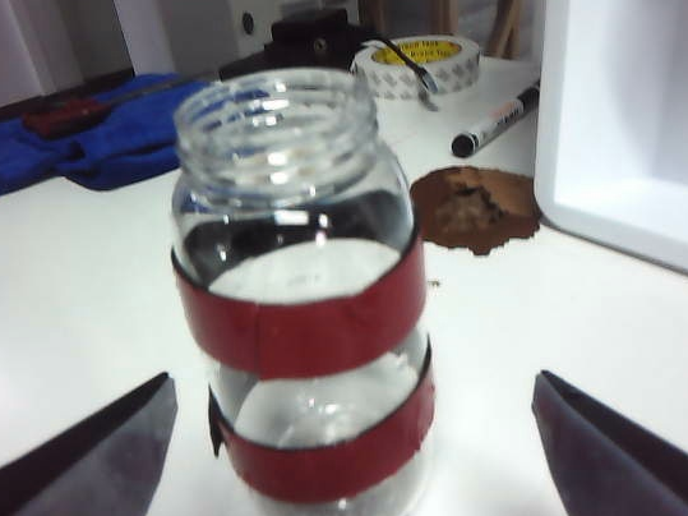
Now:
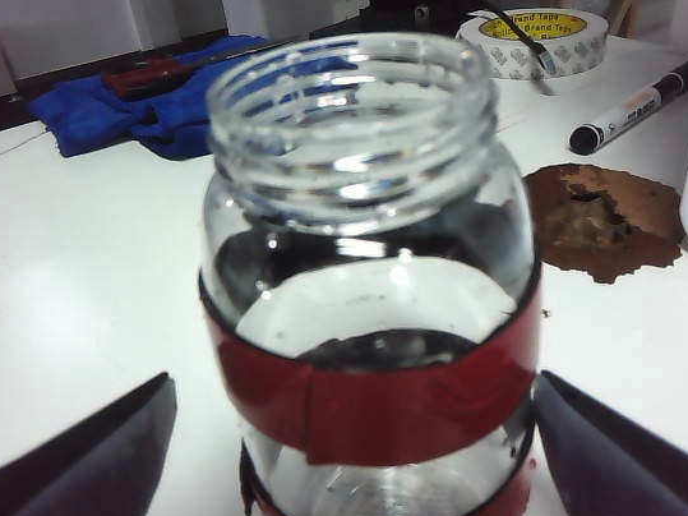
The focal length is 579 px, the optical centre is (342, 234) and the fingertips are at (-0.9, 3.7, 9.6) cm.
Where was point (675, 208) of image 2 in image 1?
[536, 194]
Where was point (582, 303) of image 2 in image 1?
[465, 273]
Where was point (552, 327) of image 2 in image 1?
[442, 293]
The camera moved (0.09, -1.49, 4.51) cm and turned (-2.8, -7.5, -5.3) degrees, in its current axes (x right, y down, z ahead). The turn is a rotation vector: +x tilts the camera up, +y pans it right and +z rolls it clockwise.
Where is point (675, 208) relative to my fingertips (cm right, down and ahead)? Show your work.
Same point in image 1: (536, 194)
Lens distortion: small
With the camera's turn undone = (536, 194) rotated by (2.8, 7.5, 5.3) degrees = (630, 185)
Shift in x = 630 - 675 = -45 px
Pixels from centre = 630 - 342 = 288 px
Depth = (focal length * move right - pixels from centre * move ahead) / shift = (579 * 0.09 - 288 * 4.51) / (-45) = (52.11 - 1298.88) / (-45) = -1246.77 / (-45) = 27.7 cm
Right of the camera = (x - centre x) * depth / focal length = (675 - 342) * 27.7 / 579 = 15.9 cm
Down from the camera = (y - centre y) * depth / focal length = (208 - 234) * 27.7 / 579 = -1.2 cm
Offset = (right, down, depth) - fingertips = (15.9, -1.2, 27.7) - (-0.9, 3.7, 9.6) = (16.8, -4.9, 18.1) cm
Between the fingers? no
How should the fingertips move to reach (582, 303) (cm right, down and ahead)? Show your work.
Same point in image 1: (465, 273)
Lens distortion: small
With the camera's turn undone = (465, 273) rotated by (2.8, 7.5, 5.3) degrees = (543, 261)
Shift in y = 261 - 303 = -42 px
Pixels from centre = 261 - 234 = 27 px
Depth = (focal length * move down - pixels from centre * move ahead) / shift = (579 * (-1.49) - 27 * 4.51) / (-42) = (-862.71 - 121.77) / (-42) = -984.48 / (-42) = 23.4 cm
Right of the camera = (x - centre x) * depth / focal length = (582 - 342) * 23.4 / 579 = 9.7 cm
Down from the camera = (y - centre y) * depth / focal length = (303 - 234) * 23.4 / 579 = 2.8 cm
Offset = (right, down, depth) - fingertips = (9.7, 2.8, 23.4) - (-0.9, 3.7, 9.6) = (10.6, -0.9, 13.8) cm
Between the fingers? no
